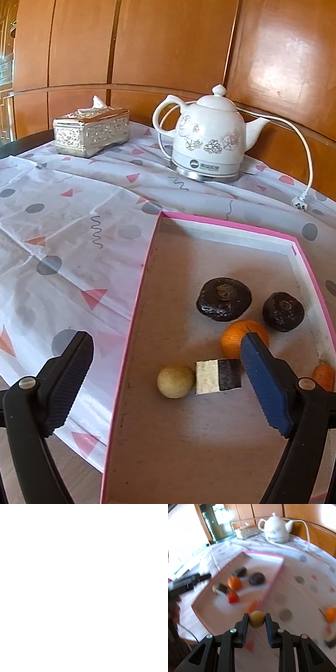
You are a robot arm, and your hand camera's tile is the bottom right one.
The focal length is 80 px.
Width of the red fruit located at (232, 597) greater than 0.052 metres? no
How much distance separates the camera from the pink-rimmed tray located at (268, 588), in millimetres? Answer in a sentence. The range from the camera to the pink-rimmed tray located at (268, 588) is 178 millimetres.
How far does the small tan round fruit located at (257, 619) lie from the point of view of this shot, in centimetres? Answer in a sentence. The camera sees the small tan round fruit located at (257, 619) at a depth of 10.9 centimetres.
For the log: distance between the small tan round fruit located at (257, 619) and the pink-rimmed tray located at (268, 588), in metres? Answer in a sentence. The estimated distance from the pink-rimmed tray located at (268, 588) to the small tan round fruit located at (257, 619) is 0.088 metres.
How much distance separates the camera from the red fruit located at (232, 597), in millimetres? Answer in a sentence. The red fruit located at (232, 597) sits 181 millimetres from the camera.
